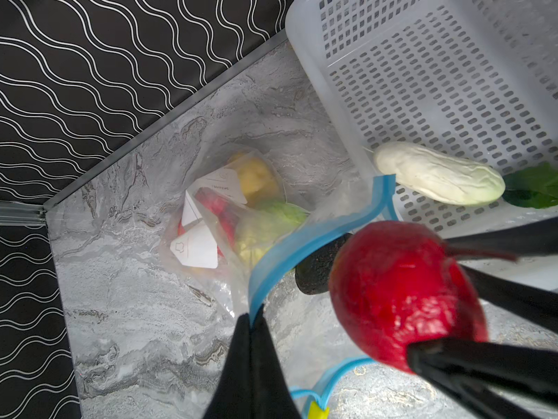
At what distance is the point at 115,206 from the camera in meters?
0.42

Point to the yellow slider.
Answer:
[318,411]

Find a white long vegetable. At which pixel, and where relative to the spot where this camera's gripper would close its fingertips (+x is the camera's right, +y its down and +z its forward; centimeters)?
(440,177), offset (18.5, -7.9, 17.9)

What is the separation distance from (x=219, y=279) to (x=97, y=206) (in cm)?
29.7

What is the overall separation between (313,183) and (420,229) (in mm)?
255

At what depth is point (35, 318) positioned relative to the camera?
17.01 inches

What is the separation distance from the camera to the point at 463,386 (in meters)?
0.09

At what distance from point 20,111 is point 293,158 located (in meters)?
0.42

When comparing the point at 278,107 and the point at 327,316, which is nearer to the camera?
the point at 327,316

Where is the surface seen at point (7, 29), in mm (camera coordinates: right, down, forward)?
(-322, -198, 232)

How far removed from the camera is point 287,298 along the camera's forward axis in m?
0.35

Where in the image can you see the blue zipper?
(306, 246)

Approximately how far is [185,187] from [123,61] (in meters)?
0.20

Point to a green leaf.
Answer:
(549, 185)

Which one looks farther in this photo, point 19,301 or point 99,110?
point 19,301

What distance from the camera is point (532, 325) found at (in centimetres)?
29.6

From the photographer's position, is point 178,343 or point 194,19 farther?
point 178,343

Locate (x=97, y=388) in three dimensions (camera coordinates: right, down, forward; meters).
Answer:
(-0.319, 0.293, 0.394)

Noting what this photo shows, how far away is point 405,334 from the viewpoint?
91mm

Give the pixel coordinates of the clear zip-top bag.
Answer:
(215,224)

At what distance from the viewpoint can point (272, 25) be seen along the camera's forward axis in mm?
400

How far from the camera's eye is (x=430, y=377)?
0.09 meters
